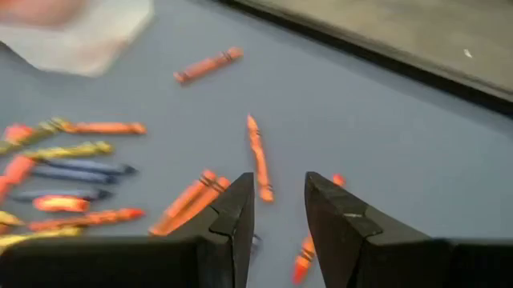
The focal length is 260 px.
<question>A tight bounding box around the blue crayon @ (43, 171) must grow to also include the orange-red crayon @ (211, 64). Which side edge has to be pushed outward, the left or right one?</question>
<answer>Right.</answer>
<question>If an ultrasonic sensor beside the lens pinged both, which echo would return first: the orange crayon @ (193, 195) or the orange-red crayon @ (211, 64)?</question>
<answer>The orange crayon.</answer>
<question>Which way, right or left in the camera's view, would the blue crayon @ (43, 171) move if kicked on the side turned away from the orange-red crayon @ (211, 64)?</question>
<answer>Right.</answer>
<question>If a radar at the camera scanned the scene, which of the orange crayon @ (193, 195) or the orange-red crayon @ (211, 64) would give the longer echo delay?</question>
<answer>The orange-red crayon.</answer>
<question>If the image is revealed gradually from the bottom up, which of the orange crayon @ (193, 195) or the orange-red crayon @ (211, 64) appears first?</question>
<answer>The orange crayon.</answer>
